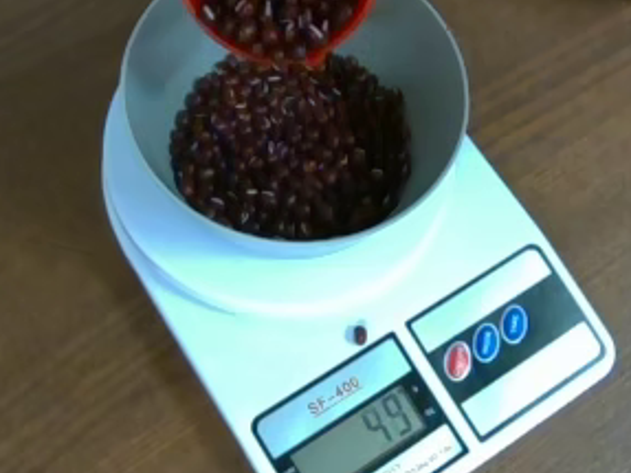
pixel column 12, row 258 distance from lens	308 mm
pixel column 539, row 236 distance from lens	305 mm
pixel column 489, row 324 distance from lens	291 mm
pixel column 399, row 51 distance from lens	283 mm
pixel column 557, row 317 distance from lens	295 mm
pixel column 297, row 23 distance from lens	213 mm
